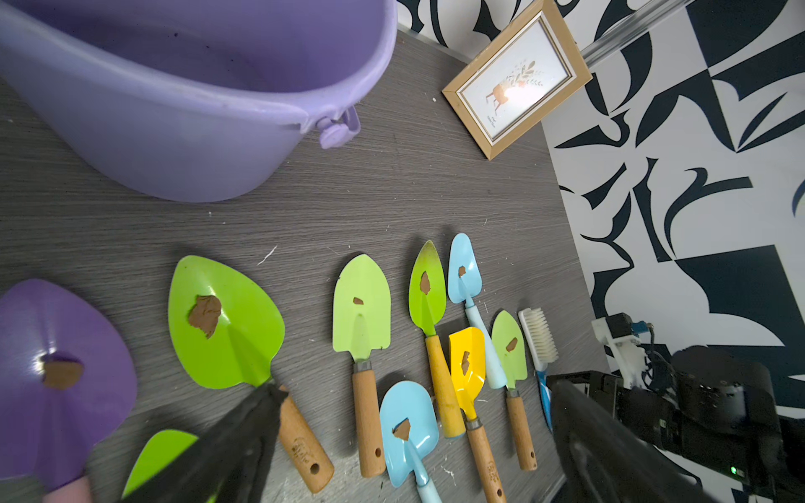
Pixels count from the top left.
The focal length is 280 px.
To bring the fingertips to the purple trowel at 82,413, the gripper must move 199 mm left, 75 mm down and 46 mm forward.
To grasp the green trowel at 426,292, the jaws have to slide right.
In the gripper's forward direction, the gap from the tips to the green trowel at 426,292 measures 231 mm.
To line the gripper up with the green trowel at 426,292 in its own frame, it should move 21 mm right and 127 mm down.
